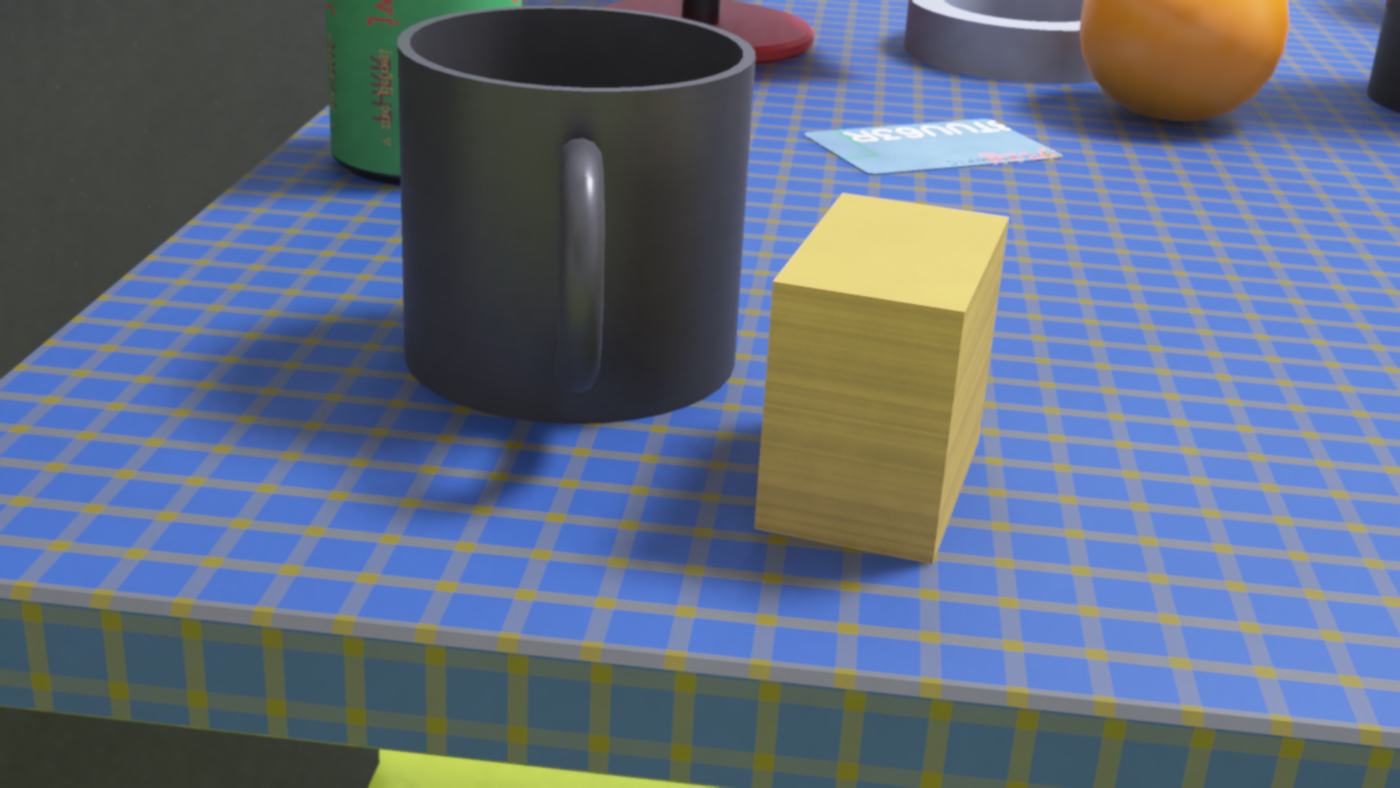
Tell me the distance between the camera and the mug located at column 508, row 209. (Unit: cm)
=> The estimated depth of the mug located at column 508, row 209 from the camera is 39.6 centimeters.
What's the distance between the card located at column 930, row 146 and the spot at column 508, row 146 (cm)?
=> The card located at column 930, row 146 and the spot at column 508, row 146 sit about 29.6 centimeters from each other.
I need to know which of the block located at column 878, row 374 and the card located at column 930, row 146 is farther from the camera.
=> From the camera's viewpoint, the farther of the block located at column 878, row 374 and the card located at column 930, row 146 is the card.
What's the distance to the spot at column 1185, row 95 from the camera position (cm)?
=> The spot at column 1185, row 95 lies at roughly 67.6 centimeters from the camera.
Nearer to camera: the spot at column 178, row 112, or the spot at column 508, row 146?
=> In the comparison between the spot at column 178, row 112 and the spot at column 508, row 146, the closer to the camera is the spot at column 508, row 146.
